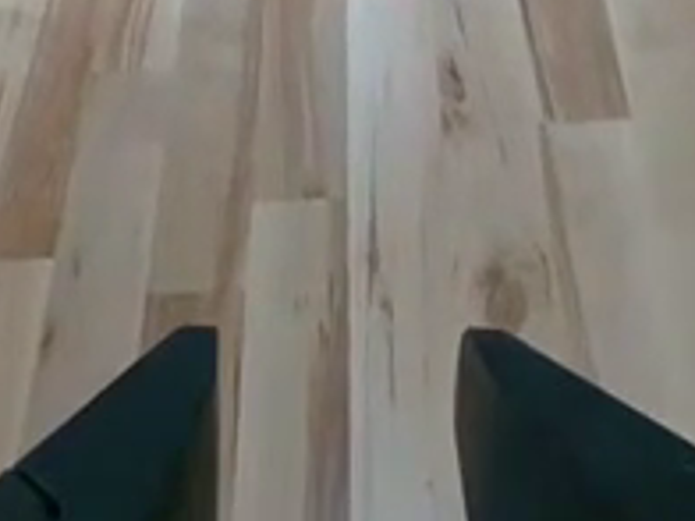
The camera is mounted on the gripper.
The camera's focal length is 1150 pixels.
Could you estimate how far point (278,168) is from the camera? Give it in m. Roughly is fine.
0.54 m
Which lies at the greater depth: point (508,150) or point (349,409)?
point (508,150)
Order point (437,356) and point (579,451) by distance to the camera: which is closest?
point (579,451)
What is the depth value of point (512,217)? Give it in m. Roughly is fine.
0.52 m
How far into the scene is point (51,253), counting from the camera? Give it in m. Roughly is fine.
0.51 m
